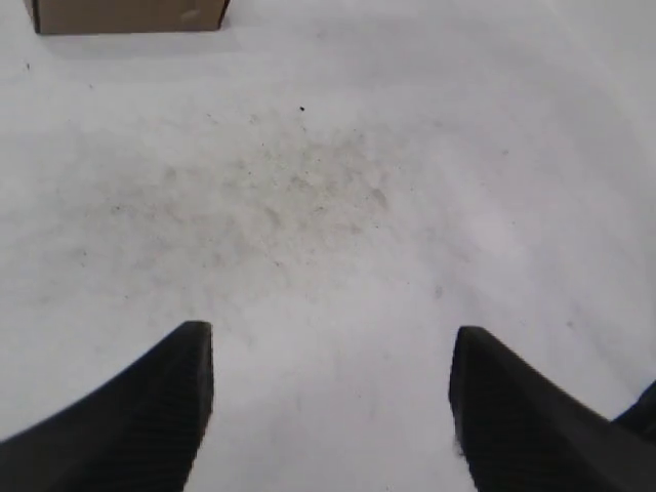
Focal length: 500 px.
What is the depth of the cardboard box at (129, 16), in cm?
38.9
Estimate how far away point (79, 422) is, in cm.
7.3
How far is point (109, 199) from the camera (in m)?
0.332
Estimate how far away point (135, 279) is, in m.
0.310
